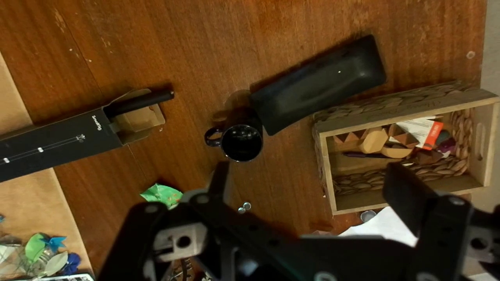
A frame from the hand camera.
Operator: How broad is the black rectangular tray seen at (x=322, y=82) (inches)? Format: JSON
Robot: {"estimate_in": 3.8}
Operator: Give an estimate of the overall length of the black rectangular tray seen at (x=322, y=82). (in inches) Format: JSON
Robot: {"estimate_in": 9.7}
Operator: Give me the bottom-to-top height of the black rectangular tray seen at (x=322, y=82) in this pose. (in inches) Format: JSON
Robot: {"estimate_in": 1.6}
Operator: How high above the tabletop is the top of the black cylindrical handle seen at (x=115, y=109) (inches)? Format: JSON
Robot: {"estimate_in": 1.4}
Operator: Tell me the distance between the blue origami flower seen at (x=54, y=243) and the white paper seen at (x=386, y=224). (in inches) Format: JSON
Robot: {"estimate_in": 35.5}
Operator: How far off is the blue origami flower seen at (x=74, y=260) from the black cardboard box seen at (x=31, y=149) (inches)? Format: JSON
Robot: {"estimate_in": 16.2}
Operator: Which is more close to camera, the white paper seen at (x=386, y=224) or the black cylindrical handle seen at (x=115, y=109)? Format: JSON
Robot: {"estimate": "black cylindrical handle"}
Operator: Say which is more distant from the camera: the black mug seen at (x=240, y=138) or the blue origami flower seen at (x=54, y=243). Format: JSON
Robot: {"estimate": "blue origami flower"}
